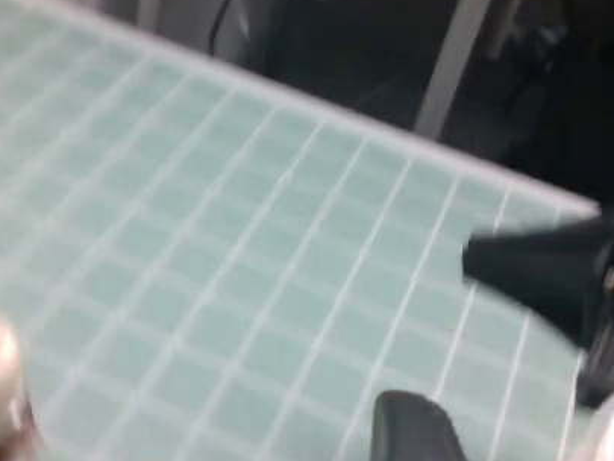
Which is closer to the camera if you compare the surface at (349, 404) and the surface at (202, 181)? the surface at (349, 404)
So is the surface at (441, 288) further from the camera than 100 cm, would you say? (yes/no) no
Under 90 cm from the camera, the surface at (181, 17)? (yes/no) no
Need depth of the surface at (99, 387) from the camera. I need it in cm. approximately 50.6 cm
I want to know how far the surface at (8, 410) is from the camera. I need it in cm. approximately 31.3 cm
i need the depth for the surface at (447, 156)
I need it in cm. approximately 73.4 cm
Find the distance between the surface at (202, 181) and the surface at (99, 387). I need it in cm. approximately 20.0 cm
